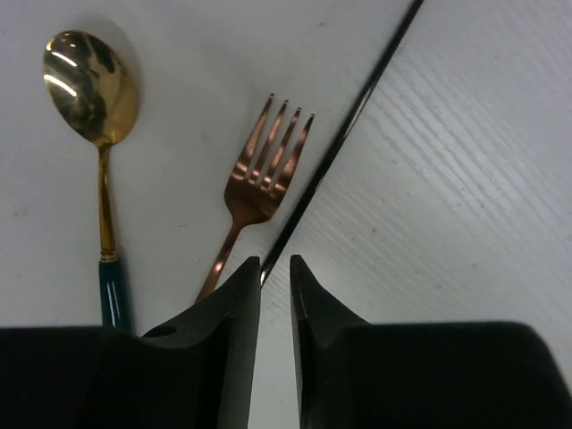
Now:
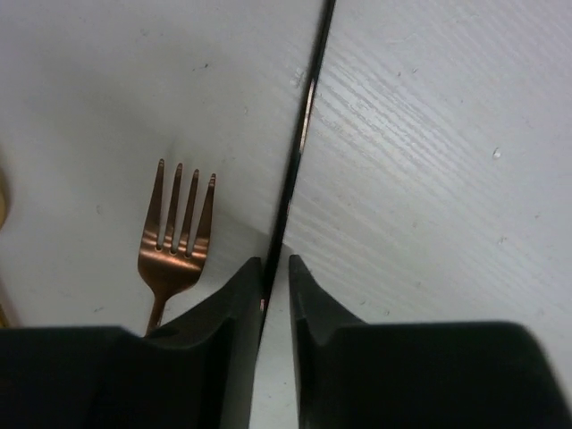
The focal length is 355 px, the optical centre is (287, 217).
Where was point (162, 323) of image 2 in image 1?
[232, 249]
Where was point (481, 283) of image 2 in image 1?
[538, 277]
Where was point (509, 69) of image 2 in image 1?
out of view
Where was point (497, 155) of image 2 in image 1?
out of view
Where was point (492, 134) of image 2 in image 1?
out of view
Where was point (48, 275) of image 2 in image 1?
[150, 187]
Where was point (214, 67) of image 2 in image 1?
[328, 27]
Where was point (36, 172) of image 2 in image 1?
[162, 96]
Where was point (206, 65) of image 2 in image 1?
[321, 24]
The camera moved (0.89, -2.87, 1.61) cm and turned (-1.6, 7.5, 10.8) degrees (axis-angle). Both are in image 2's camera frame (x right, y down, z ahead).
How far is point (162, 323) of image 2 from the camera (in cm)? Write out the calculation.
Same point in image 1: (232, 249)
Lens distortion: small
With the camera's turn undone = (232, 249) rotated by (1.6, -7.5, -10.8) degrees = (190, 254)
Shift in y = 254 - 323 = -69 px
Pixels from centre = 254 - 217 = 37 px
Depth = (focal length * move down - pixels from centre * move ahead) / shift = (355 * (-2.87) - 37 * 1.61) / (-69) = (-1018.85 - 59.57) / (-69) = -1078.42 / (-69) = 15.6 cm
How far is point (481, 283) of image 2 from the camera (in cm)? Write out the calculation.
Same point in image 1: (538, 277)
Lens distortion: small
With the camera's turn undone = (538, 277) rotated by (1.6, -7.5, -10.8) degrees = (479, 223)
Shift in y = 223 - 283 = -60 px
Pixels from centre = 223 - 217 = 6 px
Depth = (focal length * move down - pixels from centre * move ahead) / shift = (355 * (-2.87) - 6 * 1.61) / (-60) = (-1018.85 - 9.66) / (-60) = -1028.51 / (-60) = 17.1 cm
